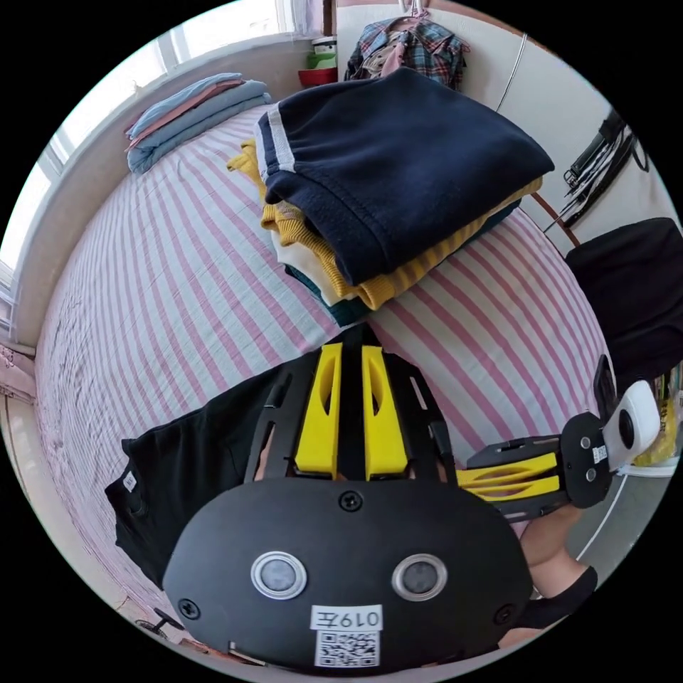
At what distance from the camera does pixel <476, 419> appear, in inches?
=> 7.6
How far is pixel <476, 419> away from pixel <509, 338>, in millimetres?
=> 111
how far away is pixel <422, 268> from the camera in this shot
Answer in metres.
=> 0.147
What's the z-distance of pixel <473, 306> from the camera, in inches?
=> 8.4
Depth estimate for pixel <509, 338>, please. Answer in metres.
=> 0.204
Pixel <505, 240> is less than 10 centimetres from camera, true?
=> no
